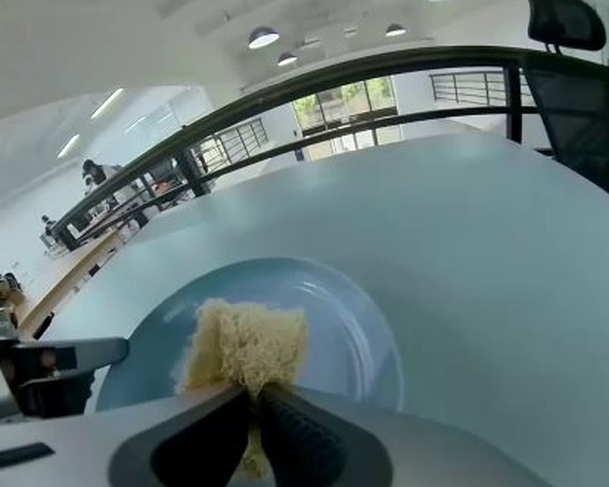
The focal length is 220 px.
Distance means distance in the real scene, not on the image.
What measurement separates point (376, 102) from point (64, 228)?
7367 mm

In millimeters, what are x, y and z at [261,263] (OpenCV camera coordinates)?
(-46, 21, 234)

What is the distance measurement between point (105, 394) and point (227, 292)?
163mm

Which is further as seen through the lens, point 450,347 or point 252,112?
point 252,112

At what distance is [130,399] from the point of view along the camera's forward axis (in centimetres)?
13.0

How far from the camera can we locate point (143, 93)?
3.616m

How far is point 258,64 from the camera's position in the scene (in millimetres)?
5386

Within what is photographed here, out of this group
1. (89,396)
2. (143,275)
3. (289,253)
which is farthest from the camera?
(143,275)

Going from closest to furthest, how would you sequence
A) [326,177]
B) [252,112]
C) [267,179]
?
[326,177] < [267,179] < [252,112]

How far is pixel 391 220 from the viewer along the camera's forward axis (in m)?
0.303

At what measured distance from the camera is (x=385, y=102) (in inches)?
233.19

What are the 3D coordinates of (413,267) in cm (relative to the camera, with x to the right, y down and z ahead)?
(11.1, 2.3, 22.0)

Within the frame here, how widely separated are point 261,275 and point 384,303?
124 mm

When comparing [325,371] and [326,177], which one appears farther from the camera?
[326,177]

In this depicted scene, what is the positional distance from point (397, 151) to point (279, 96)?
0.458 meters

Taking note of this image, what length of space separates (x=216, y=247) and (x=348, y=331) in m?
0.291

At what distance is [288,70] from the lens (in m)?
5.701

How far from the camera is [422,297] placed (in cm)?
18.8

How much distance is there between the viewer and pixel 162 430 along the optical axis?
4.4 cm

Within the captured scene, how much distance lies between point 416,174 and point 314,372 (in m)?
0.405

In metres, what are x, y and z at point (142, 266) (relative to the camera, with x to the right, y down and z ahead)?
(-0.353, 0.044, 0.400)

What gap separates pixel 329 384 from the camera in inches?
5.38

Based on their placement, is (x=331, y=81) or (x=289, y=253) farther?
(x=331, y=81)
